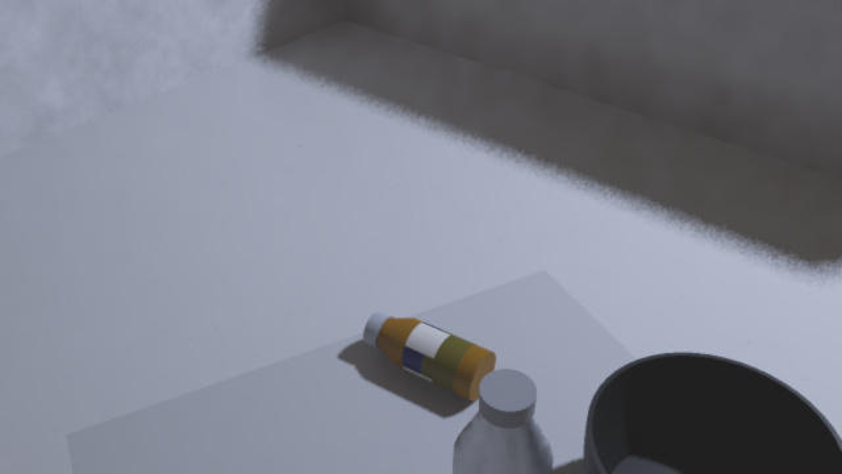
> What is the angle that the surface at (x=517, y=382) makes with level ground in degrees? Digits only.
0
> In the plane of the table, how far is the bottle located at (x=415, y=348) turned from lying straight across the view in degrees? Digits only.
33
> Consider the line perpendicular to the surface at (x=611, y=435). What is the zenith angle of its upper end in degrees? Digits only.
73
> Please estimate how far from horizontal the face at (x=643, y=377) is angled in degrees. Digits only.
88
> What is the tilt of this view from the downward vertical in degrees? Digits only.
54
